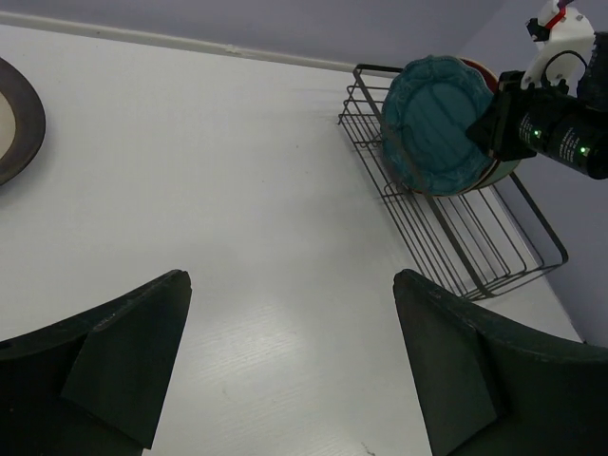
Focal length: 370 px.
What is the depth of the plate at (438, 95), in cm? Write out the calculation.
Physical size ≈ 19.9 cm
Opposite edges: (434, 56), (440, 194)
Size in the image = √((440 - 434)² + (194 - 56)²) = 138 px
Distance = focal length · physical size / size in the image = 370 · 19.9 / 138 = 53.4 cm
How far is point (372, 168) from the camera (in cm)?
64.5
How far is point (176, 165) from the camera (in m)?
0.473
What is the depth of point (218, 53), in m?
0.628
